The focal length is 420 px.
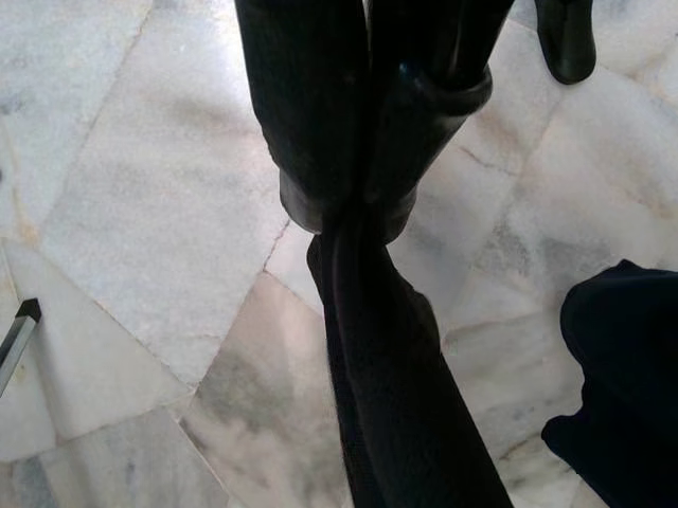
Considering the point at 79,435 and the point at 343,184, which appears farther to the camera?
the point at 79,435

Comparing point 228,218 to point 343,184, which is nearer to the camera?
point 343,184

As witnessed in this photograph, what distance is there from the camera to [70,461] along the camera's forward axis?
2.273 feet

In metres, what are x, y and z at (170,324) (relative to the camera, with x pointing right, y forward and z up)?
(-0.265, 0.660, -0.100)

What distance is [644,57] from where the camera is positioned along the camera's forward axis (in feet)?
2.04

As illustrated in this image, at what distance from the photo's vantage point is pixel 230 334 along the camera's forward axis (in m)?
0.66

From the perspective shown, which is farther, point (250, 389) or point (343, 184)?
point (250, 389)

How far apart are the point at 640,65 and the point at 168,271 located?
0.77 meters

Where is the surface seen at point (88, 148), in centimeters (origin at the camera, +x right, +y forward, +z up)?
(-37.6, 62.9, 16.7)

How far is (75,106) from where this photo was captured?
623 mm

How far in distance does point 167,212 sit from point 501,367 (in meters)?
0.58

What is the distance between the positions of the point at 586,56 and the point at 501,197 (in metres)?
0.23

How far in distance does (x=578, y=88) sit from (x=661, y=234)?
0.26 metres

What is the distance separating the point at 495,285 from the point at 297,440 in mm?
406

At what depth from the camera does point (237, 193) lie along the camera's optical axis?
2.089ft

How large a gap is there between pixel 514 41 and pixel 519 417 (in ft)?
1.92

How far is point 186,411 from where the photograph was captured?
2.229 feet

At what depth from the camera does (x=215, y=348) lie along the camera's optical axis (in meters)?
0.67

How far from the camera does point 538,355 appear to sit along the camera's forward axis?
677 mm

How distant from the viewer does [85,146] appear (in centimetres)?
62.9

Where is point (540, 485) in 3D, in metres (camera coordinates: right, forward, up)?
(0.342, 0.713, -0.383)
